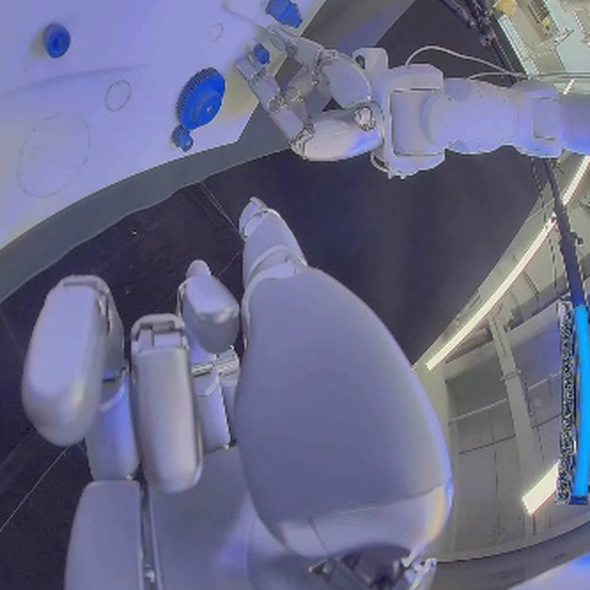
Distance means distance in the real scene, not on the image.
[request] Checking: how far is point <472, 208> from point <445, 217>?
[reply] 13.6 cm
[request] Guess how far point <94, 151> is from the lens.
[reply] 15.0 cm
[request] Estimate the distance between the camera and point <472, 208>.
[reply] 85.2 cm
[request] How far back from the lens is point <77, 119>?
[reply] 11.3 cm
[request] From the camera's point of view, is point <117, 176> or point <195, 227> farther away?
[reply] point <195, 227>
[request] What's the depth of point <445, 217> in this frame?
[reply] 88.1 cm
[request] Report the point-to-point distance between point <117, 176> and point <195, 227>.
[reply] 52.8 cm
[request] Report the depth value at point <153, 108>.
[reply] 17.8 cm
